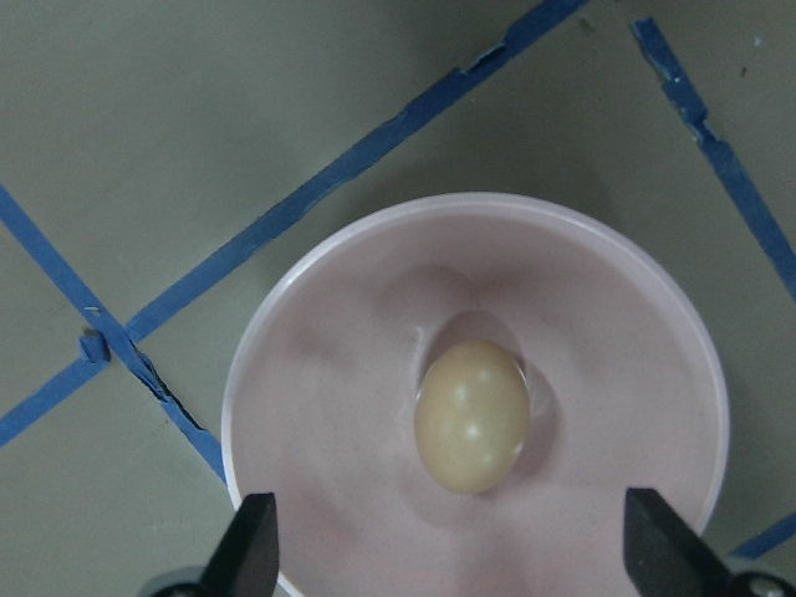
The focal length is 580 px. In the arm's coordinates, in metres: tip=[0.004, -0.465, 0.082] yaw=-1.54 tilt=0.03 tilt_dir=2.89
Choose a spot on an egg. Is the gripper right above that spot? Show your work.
Egg: at (474, 404)
Spot straight below the gripper: (437, 438)
Gap right in the image ~ 0.013 m
Gap up in the image ~ 0.013 m
Image right, in the arm's axes = (cos(yaw), sin(yaw)) = (cos(-1.54), sin(-1.54)) = (0.031, -1.000)
Image up, in the arm's axes = (-sin(yaw), cos(yaw)) = (1.000, 0.031)
Move = gap right * image right + gap up * image up = 0.013 * (0.031, -1.000) + 0.013 * (1.000, 0.031) = (0.013, -0.013) m
Target = tip + move = (0.004, -0.465) + (0.013, -0.013) = (0.017, -0.478) m
Distance to move = sqrt(0.013**2 + (-0.013)**2) = 0.018 m
Lined up (within 0.02 m)? 0.018 < 0.02, so yes
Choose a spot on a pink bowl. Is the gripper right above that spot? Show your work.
Pink bowl: at (524, 274)
Spot straight below the gripper: (437, 438)
Gap right in the image ~ 0.033 m
Gap up in the image ~ 0.059 m
Image right, in the arm's axes = (cos(yaw), sin(yaw)) = (cos(-1.54), sin(-1.54)) = (0.031, -1.000)
Image up, in the arm's axes = (-sin(yaw), cos(yaw)) = (1.000, 0.031)
Move = gap right * image right + gap up * image up = 0.033 * (0.031, -1.000) + 0.059 * (1.000, 0.031) = (0.060, -0.031) m
Target = tip + move = (0.004, -0.465) + (0.060, -0.031) = (0.064, -0.496) m
Distance to move = sqrt(0.060**2 + (-0.031)**2) = 0.068 m
Lined up (within 0.02 m)? 0.068 >= 0.02, so no
